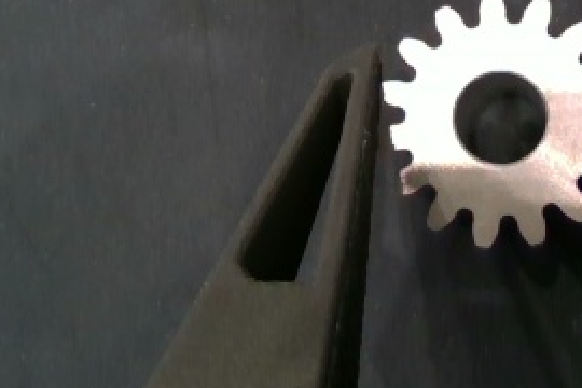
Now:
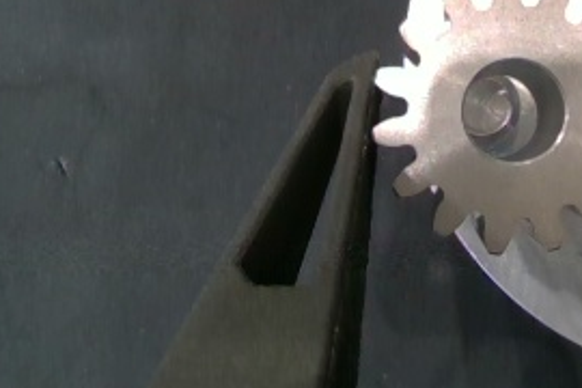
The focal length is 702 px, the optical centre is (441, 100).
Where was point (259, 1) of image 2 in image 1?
out of view
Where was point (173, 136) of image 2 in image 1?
out of view
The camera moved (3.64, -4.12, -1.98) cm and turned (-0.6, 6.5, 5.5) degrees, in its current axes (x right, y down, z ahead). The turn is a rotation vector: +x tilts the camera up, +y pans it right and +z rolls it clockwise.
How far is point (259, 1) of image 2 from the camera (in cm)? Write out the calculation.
Match in image 1: out of view, so can't triangulate
Depth by eye ≈ 16.4 cm
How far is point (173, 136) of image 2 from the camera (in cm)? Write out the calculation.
Match in image 1: out of view, so can't triangulate
Depth by eye ≈ 16.1 cm
